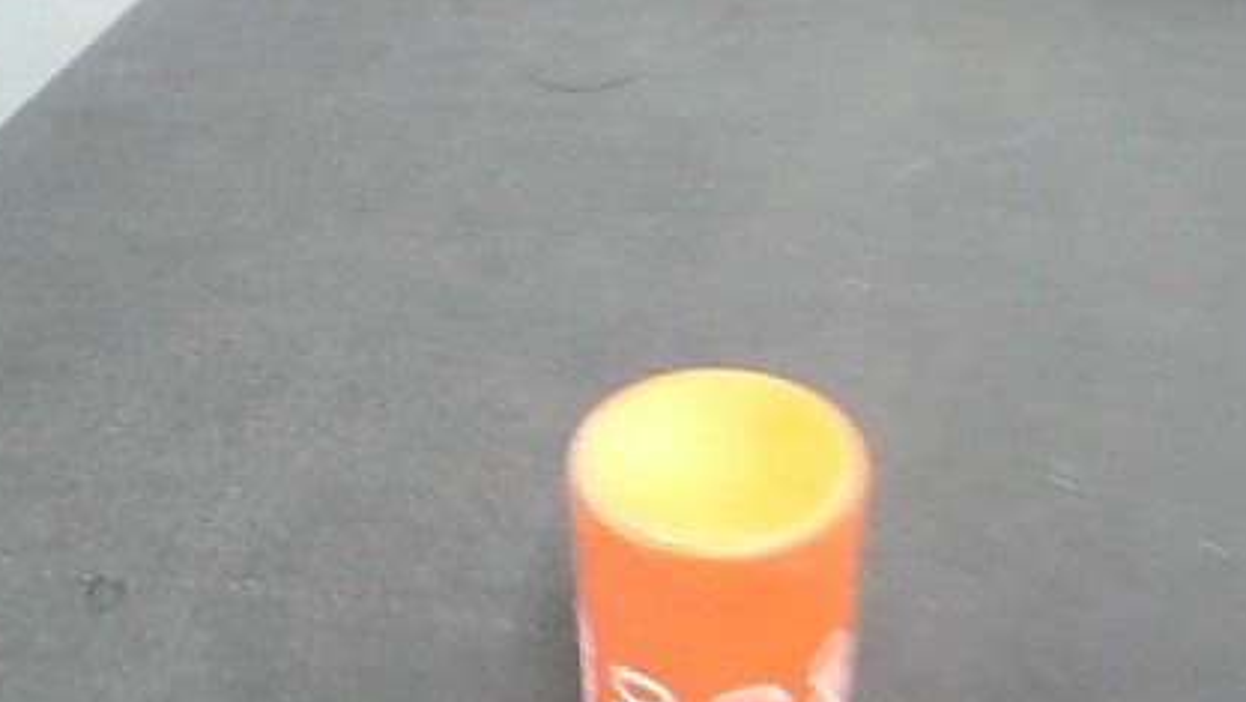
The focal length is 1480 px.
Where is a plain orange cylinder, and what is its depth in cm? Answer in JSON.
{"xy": [718, 482], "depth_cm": 20.6}
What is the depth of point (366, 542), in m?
0.305
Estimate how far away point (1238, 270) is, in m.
0.409
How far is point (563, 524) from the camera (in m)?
0.313
